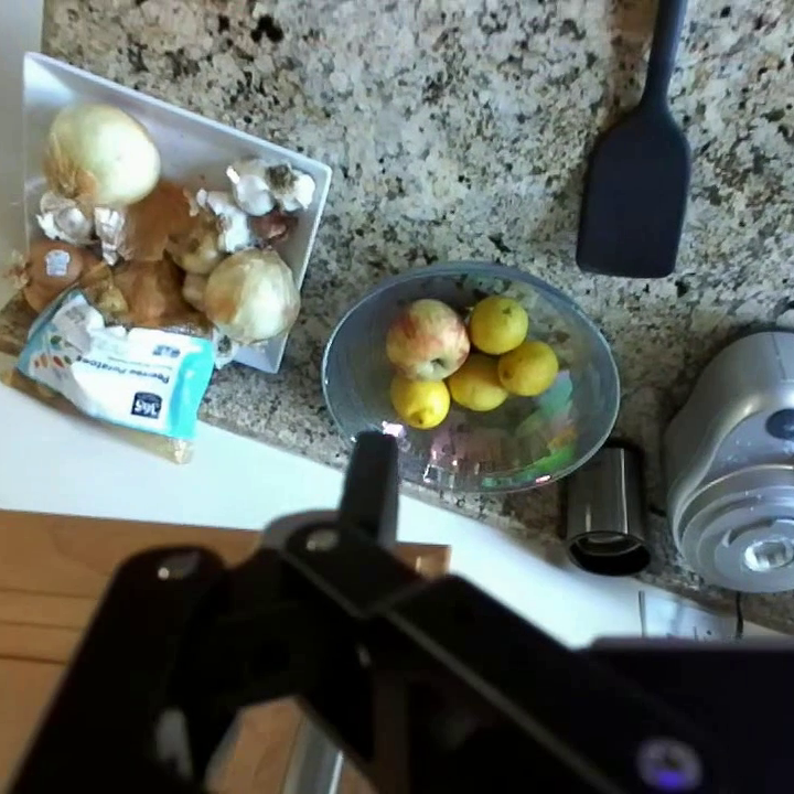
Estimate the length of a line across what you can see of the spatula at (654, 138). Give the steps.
Actual size ≈ 7.3 cm
Edge pixels: (605, 131), (687, 144)
Apparent size = sqrt((687 - 605)^2 + (144 - 131)^2) = 83 px
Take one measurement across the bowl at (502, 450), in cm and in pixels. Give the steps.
Actual size ≈ 29.2 cm
Edge pixels: (322, 377), (618, 377)
Apparent size = 618 - 322 = 296 px
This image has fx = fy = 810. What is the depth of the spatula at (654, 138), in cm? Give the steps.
Depth = focal length * actual size / apparent size = 810 * 7.3 / 83 = 71.2 cm
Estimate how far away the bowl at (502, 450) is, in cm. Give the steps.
Depth = focal length * actual size / apparent size = 810 * 29.2 / 296 = 79.9 cm
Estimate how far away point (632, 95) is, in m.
0.691
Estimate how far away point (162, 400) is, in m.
0.805
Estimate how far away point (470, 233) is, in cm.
79.9
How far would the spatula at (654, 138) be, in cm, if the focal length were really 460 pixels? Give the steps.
Depth = focal length * actual size / apparent size = 460 * 7.3 / 83 = 40.5 cm
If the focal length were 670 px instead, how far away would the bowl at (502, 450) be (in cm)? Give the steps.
Depth = focal length * actual size / apparent size = 670 * 29.2 / 296 = 66.1 cm
